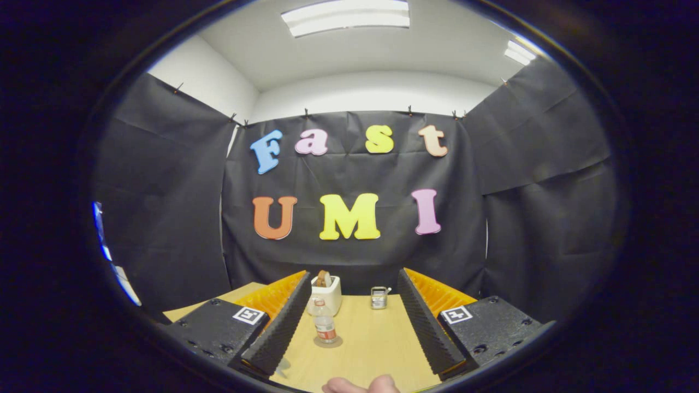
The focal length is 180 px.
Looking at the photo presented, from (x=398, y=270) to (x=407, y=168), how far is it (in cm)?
70.1

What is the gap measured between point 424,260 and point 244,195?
4.223 feet

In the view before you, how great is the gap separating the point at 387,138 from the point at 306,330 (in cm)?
128.6

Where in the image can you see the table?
(377, 344)

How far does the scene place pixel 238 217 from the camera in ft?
3.540

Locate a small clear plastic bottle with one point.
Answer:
(324, 326)

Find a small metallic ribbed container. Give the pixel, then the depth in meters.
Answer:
(378,297), 0.676 meters

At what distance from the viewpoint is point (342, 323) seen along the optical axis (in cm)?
52.1

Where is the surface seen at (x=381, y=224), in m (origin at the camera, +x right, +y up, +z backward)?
(0.155, -0.133, -0.989)

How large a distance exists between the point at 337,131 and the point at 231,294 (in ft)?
4.495

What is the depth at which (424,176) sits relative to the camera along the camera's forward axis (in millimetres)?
1040

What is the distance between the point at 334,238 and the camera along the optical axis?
38.97 inches

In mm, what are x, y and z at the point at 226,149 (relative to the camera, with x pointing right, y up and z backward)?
(-1080, 521, -1172)

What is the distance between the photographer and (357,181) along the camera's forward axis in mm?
1072

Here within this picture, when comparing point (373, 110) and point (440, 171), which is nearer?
point (440, 171)

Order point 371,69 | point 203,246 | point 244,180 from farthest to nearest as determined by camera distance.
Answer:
point 371,69
point 244,180
point 203,246

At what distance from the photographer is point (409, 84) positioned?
4.486 ft

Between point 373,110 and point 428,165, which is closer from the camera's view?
point 428,165

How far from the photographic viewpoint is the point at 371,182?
1.067 m

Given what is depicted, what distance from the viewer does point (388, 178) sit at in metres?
1.067

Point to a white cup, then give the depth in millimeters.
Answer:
(326, 293), 580 millimeters
